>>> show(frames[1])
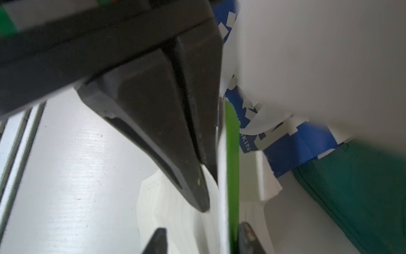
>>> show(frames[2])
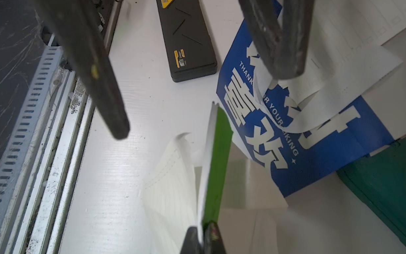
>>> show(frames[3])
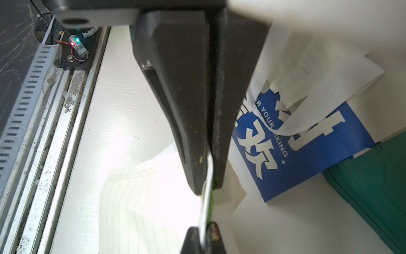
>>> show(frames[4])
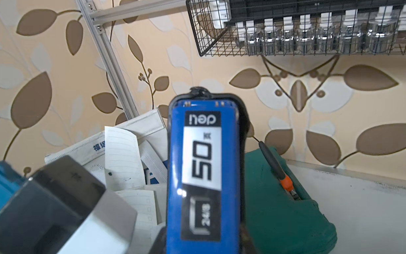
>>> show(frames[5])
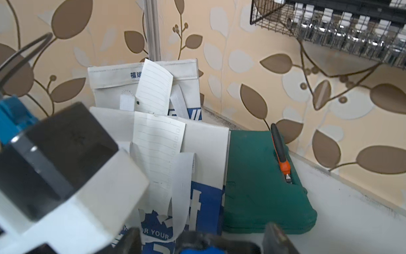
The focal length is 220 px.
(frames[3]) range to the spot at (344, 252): 346 mm.
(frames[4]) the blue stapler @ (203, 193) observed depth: 72 mm.
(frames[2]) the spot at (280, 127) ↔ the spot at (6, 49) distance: 568 mm.
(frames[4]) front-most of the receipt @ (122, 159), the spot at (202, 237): The spot at (202, 237).
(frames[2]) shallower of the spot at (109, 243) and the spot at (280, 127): The spot at (280, 127).
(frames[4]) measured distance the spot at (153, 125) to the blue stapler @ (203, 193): 314 mm.
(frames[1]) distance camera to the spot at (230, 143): 109 mm.
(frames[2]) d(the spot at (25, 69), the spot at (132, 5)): 257 mm.
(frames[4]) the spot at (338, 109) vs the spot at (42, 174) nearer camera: The spot at (42, 174).
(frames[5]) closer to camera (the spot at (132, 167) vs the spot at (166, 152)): The spot at (132, 167).
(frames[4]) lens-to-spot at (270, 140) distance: 613 mm.
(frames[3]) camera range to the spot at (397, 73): 182 mm.
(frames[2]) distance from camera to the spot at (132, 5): 494 mm.
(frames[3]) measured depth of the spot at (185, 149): 112 mm.
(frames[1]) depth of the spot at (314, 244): 347 mm.
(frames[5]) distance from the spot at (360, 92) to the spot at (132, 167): 535 mm.
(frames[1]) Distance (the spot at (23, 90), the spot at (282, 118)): 212 mm.
